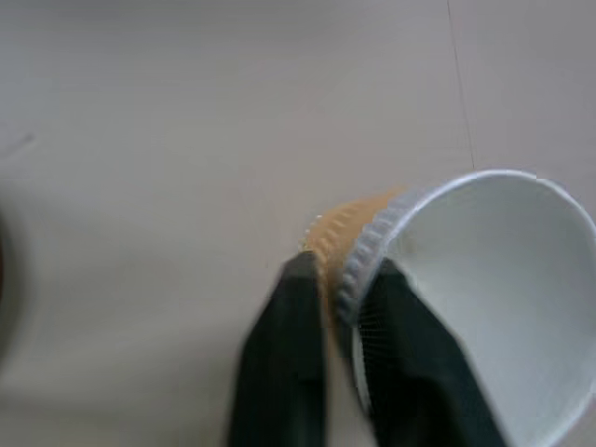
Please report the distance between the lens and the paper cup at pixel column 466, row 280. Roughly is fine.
Approximately 12 cm
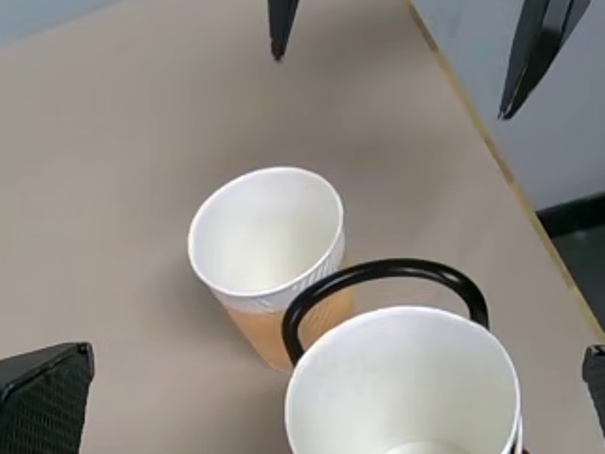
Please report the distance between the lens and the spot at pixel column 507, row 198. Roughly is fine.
Approximately 42 cm
